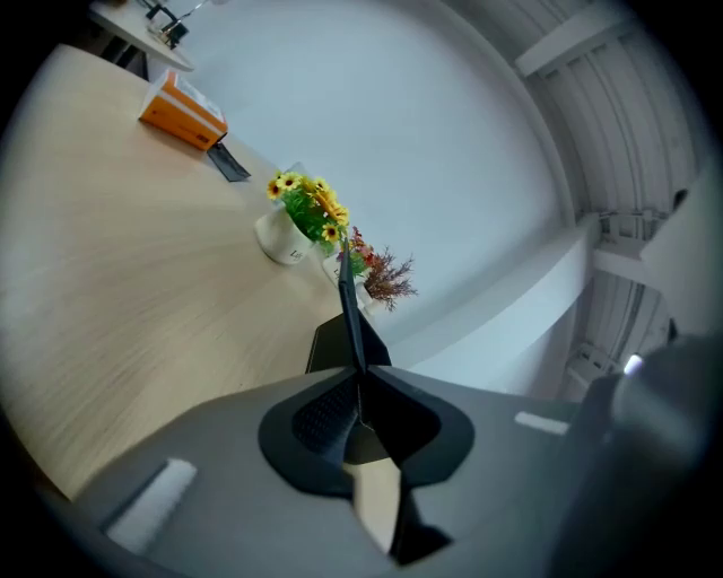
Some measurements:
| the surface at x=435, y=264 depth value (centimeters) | 97.4 |
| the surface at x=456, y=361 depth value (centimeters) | 91.2 |
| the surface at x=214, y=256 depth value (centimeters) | 17.1 |
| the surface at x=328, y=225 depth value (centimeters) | 27.9 |
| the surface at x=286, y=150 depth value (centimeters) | 72.2 |
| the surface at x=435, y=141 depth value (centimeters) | 75.4 |
